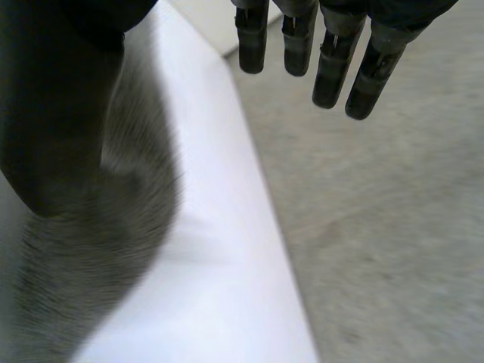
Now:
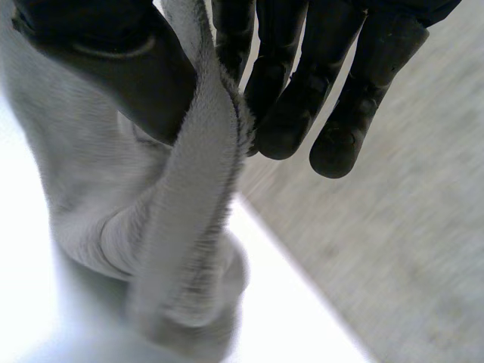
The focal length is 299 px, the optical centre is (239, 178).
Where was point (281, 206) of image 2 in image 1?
[319, 263]
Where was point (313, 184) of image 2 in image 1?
[362, 258]
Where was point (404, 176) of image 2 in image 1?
[470, 303]
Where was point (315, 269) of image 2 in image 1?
[328, 345]
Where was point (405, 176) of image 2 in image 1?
[471, 304]
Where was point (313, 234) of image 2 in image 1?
[341, 309]
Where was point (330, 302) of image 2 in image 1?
out of view
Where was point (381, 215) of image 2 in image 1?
[424, 330]
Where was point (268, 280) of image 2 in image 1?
[278, 346]
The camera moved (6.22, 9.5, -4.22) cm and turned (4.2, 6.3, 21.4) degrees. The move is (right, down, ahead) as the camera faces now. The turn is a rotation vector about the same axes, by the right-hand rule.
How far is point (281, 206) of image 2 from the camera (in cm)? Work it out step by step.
In image 1: (319, 263)
Lens distortion: small
Without the rotation = (319, 263) rotated by (-4.2, -6.3, -21.4) degrees = (316, 255)
Shift in y = 255 - 206 = 49 px
Pixels from centre = 255 - 178 = 77 px
Depth = (focal length * move down - pixels from centre * move ahead) / shift = (299 * 9.5 - 77 * (-4.22)) / 49 = (2840.5 - (-324.94)) / 49 = 3165.44 / 49 = 64.6 cm
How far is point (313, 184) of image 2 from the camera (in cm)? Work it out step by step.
In image 1: (362, 258)
Lens distortion: small
Without the rotation = (362, 258) rotated by (-4.2, -6.3, -21.4) degrees = (351, 234)
Shift in y = 234 - 184 = 50 px
Pixels from centre = 234 - 178 = 56 px
Depth = (focal length * move down - pixels from centre * move ahead) / shift = (299 * 9.5 - 56 * (-4.22)) / 50 = (2840.5 - (-236.32)) / 50 = 3076.82 / 50 = 61.5 cm
